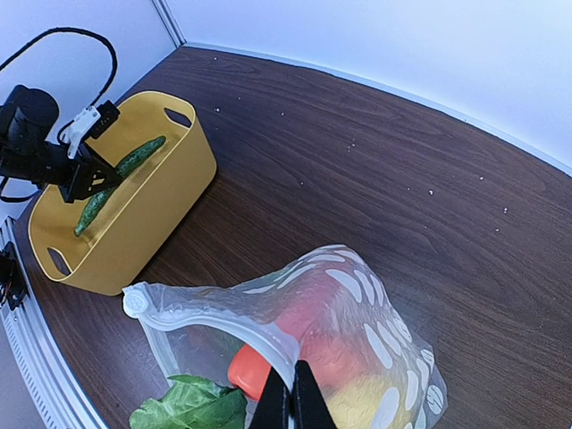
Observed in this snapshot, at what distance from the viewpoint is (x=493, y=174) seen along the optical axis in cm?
37.2

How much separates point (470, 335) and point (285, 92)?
493 mm

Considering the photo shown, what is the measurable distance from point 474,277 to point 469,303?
0.108ft

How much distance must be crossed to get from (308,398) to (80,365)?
48.0 centimetres

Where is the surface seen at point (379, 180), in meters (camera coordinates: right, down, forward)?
(0.123, -0.045, 0.407)

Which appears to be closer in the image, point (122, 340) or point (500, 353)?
point (500, 353)

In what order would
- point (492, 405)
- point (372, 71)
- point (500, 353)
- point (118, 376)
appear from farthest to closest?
1. point (372, 71)
2. point (118, 376)
3. point (500, 353)
4. point (492, 405)

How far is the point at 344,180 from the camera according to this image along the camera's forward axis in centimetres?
41.7

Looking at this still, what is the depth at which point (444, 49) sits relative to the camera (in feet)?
1.236

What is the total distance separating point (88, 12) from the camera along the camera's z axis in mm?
540

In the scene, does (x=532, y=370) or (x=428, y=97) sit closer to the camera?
(x=532, y=370)

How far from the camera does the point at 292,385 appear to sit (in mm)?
78

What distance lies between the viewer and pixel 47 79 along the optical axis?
1.789 feet

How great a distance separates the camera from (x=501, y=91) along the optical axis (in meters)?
0.361

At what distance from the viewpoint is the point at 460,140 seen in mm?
411

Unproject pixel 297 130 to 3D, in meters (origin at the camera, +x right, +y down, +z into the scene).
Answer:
(0.011, -0.133, 0.482)

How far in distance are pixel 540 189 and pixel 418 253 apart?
0.230m

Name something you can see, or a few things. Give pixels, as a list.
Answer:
- bag (357, 295)
